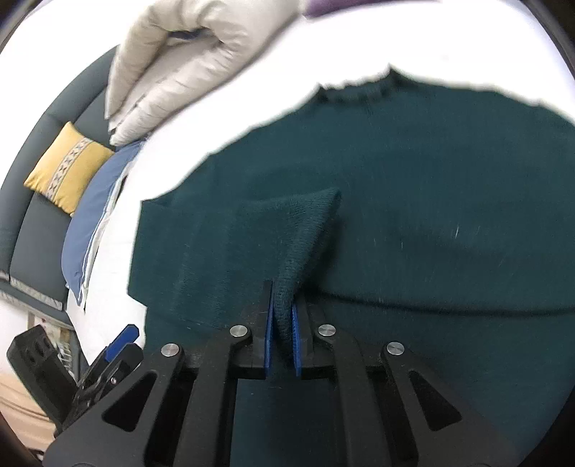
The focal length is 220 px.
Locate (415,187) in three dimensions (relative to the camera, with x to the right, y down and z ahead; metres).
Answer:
(0.094, -0.033, 0.134)

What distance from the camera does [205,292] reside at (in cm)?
19.7

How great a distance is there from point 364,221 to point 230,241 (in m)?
0.114

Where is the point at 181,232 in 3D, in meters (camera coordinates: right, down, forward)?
(-0.122, -0.002, 0.250)

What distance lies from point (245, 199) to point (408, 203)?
0.147m

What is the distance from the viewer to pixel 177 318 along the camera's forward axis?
208 mm

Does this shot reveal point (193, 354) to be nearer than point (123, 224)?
Yes

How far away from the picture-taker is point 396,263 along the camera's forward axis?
0.125 m

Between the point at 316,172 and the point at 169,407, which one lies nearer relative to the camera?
the point at 169,407

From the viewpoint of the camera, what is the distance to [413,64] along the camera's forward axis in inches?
6.95

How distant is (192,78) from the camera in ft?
1.550

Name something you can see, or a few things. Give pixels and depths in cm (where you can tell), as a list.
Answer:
- blue pillow (96, 200): 69.1 cm
- yellow cushion (68, 168)
- folded sleeve (298, 230)

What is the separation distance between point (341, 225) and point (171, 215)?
0.226 meters

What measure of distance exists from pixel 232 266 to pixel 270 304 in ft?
0.302

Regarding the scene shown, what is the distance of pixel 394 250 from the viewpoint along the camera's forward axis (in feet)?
0.422

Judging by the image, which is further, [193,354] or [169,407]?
[193,354]

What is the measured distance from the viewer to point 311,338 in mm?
79

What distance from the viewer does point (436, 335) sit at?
9.7 centimetres
